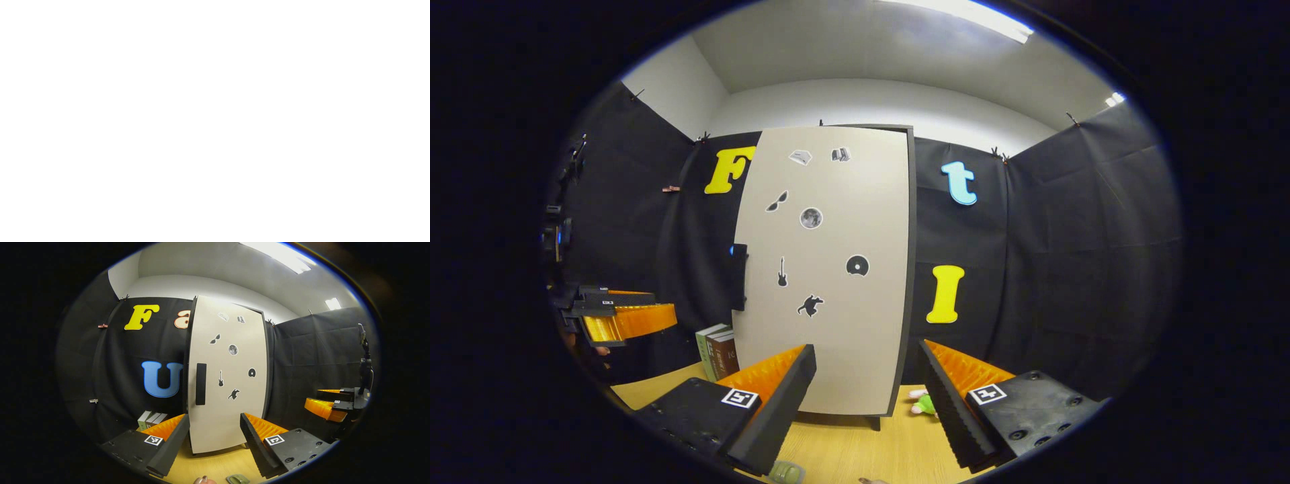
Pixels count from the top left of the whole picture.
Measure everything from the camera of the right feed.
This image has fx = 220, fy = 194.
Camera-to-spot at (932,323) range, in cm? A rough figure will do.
Roughly 85 centimetres
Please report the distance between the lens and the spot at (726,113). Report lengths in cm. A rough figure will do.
Roughly 97 centimetres
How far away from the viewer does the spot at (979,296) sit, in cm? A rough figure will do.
Roughly 86 centimetres
